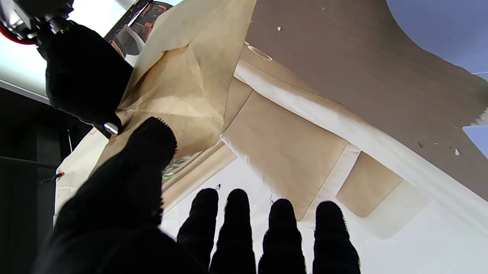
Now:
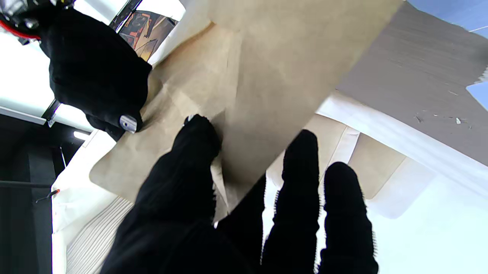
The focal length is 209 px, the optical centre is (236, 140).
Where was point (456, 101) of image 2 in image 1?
[456, 134]
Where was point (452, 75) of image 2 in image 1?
[454, 109]
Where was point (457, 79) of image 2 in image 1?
[458, 114]
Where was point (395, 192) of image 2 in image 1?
[389, 213]
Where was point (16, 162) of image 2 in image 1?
[24, 141]
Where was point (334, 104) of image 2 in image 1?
[339, 120]
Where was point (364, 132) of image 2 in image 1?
[364, 150]
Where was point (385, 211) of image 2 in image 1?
[377, 230]
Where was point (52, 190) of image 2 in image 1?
[57, 173]
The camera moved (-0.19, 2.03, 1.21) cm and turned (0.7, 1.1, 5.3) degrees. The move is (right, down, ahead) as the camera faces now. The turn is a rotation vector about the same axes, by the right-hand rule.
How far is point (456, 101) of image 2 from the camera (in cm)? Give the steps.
In image 1: (456, 134)
Lens distortion: too large to triangulate
Depth ≈ 28.2 cm
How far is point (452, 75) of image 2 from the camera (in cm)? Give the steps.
In image 1: (454, 109)
Lens distortion: too large to triangulate
Depth ≈ 25.4 cm
